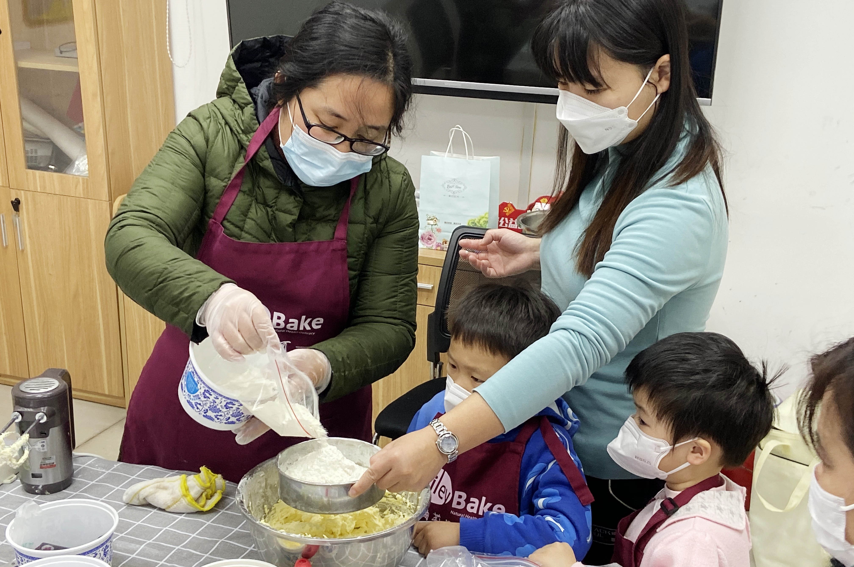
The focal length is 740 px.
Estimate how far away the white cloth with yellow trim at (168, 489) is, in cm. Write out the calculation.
Endpoints: (123, 501), (221, 477)
True span ~ 16.0 cm
Apparent span = sqrt((221 - 123)**2 + (501 - 477)**2) = 101 px
Depth = focal length * true span / apparent span = 740 * 16.0 / 101 = 117.2 cm
